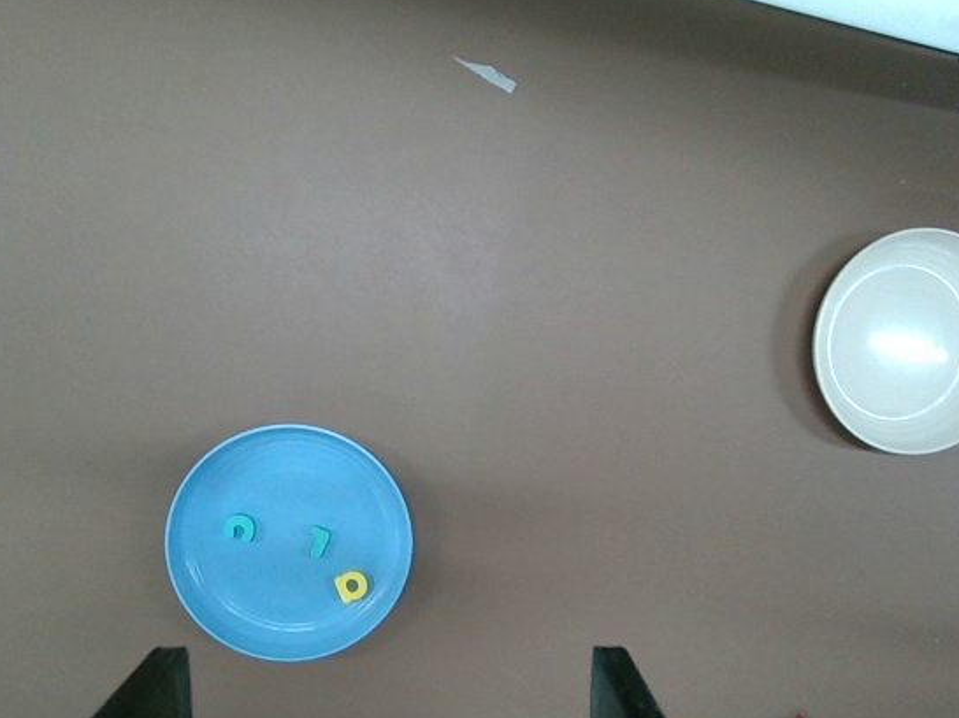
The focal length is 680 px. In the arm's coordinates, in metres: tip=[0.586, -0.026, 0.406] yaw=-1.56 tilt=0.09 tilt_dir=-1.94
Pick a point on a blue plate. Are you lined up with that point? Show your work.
Blue plate: pixel (287, 509)
Where the gripper would land: (381, 419)
Offset right in the picture ≈ -0.082 m
Offset up in the picture ≈ -0.073 m
Picture right, in the arm's axes = (cos(yaw), sin(yaw)) = (cos(-1.56), sin(-1.56)) = (0.011, -1.000)
Picture up, in the arm's axes = (-sin(yaw), cos(yaw)) = (1.000, 0.011)
Move = offset right * picture right + offset up * picture up = -0.082 * (0.011, -1.000) + (-0.073) * (1.000, 0.011) = (-0.074, 0.081) m
Target = tip + move = (0.586, -0.026) + (-0.074, 0.081) = (0.512, 0.055) m
Length of the move = sqrt((-0.074)^2 + 0.081^2) = 0.110 m
Lined up (within 0.02 m)? 0.110 >= 0.02, so no
